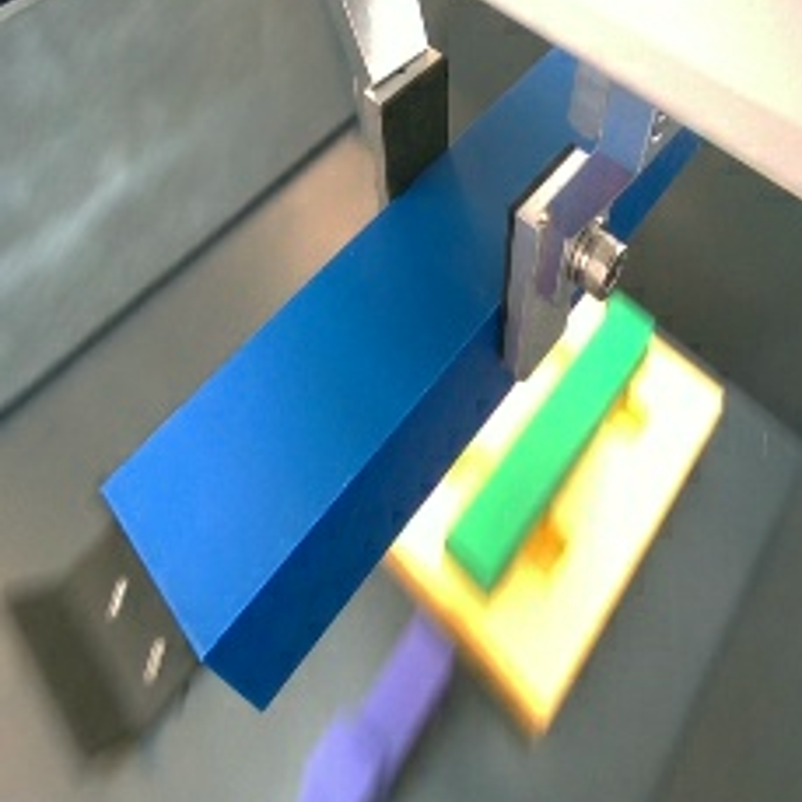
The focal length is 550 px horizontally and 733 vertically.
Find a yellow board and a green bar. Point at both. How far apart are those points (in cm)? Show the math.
Yellow board: pixel (548, 614), depth ≈ 34.9 cm
Green bar: pixel (492, 530), depth ≈ 34.5 cm
Gap across the image ≈ 5.5 cm
Depth gap = 34.9 − 34.5 = 0.4 cm
Distance = √(gap across the image² + depth gap²) = √(5.5² + 0.4²) = 5.5 cm
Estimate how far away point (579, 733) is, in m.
0.369
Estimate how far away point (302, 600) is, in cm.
10.8
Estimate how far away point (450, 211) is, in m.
0.136
